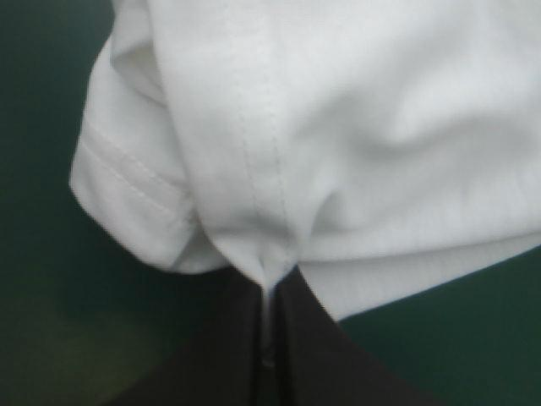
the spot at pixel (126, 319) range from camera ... 5.0 in
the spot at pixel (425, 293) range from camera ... 5.2 in
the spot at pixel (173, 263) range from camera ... 4.3 in
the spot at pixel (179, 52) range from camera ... 3.6 in
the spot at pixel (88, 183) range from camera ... 4.3 in
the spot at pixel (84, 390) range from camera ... 5.0 in
